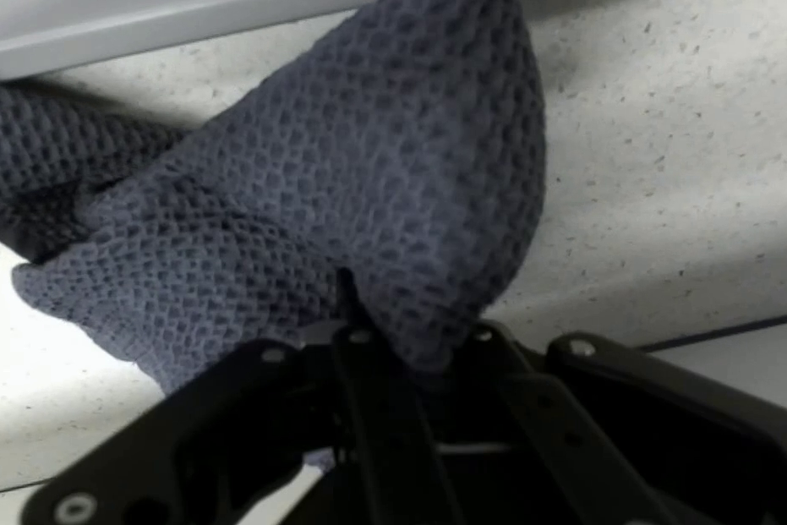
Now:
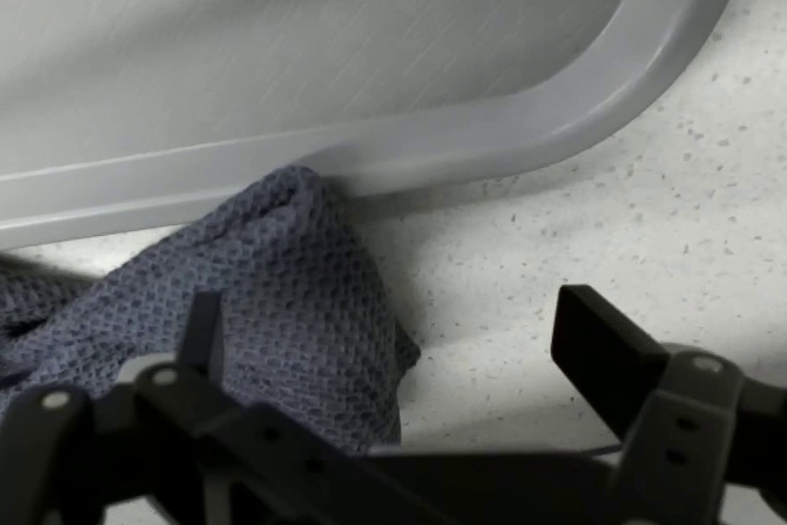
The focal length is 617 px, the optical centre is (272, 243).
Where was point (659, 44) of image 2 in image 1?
out of view
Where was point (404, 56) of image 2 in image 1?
out of view
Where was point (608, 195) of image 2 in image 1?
out of view
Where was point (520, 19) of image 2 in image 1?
out of view
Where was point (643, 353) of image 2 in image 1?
on the gripper
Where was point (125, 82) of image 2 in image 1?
out of view
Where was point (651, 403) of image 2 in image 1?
on the gripper
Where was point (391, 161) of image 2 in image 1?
out of view
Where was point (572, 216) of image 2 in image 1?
[723, 23]
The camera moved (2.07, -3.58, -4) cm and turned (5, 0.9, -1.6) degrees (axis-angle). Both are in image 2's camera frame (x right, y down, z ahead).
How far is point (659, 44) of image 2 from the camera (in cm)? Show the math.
In image 1: out of view, so can't triangulate
Estimated depth ≈ 17.6 cm
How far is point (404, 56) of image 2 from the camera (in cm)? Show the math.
In image 1: out of view, so can't triangulate
Estimated depth ≈ 19.0 cm
